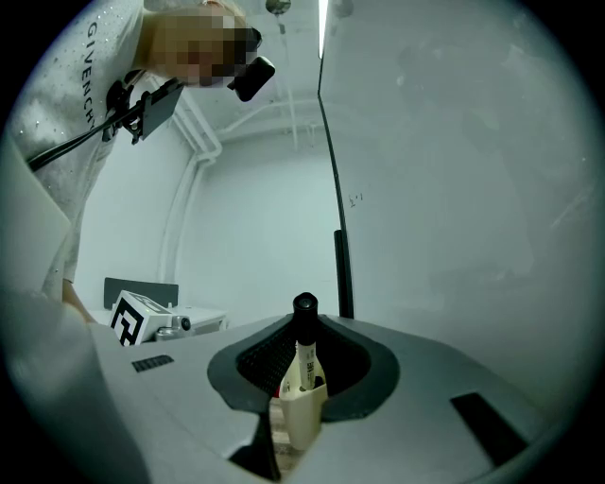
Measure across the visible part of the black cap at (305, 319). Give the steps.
Physical size ≈ 1.9 cm
Edges: (292, 319), (318, 319)
Size in the image = 318 − 292 = 26 px
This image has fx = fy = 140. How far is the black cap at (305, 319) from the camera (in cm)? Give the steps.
Distance from the camera = focal length × physical size ÷ size in the image = 140 × 1.9 ÷ 26 = 10.2 cm
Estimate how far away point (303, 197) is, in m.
1.689
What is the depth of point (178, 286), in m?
1.288
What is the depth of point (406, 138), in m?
0.085
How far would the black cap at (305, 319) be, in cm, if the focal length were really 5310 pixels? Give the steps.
Distance from the camera = focal length × physical size ÷ size in the image = 5310 × 1.9 ÷ 26 = 388.0 cm
